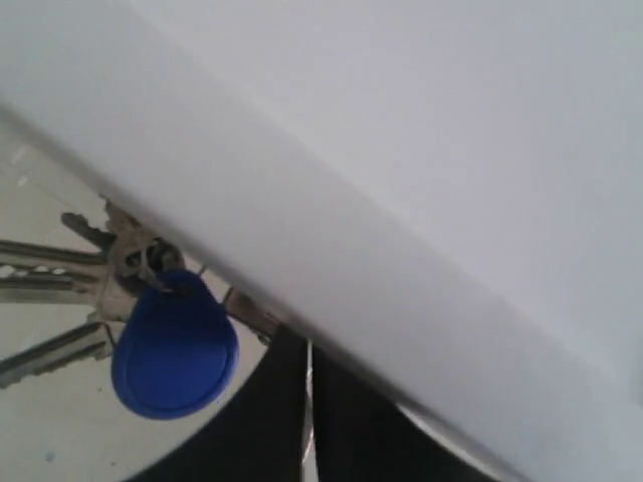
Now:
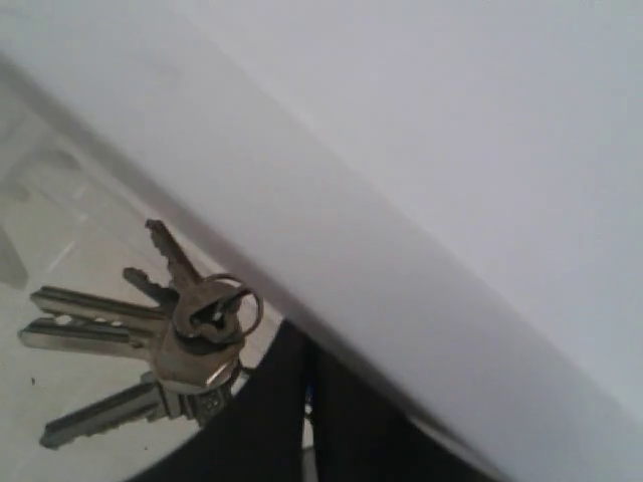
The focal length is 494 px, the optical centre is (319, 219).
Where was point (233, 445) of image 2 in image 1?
on the gripper
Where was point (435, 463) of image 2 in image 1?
on the gripper
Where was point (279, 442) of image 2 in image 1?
on the gripper
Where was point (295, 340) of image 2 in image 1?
on the gripper
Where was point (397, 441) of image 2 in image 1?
on the gripper
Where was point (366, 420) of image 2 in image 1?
on the gripper
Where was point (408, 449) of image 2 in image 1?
on the gripper
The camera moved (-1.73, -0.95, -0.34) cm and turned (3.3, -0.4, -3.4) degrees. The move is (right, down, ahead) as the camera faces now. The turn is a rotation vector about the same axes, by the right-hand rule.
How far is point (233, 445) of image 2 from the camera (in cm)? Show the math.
Same point in image 1: it moves with the camera, so can't triangulate
Depth by eye: about 6.7 cm
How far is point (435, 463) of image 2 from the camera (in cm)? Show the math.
Same point in image 1: it moves with the camera, so can't triangulate
Depth by eye: about 6.3 cm
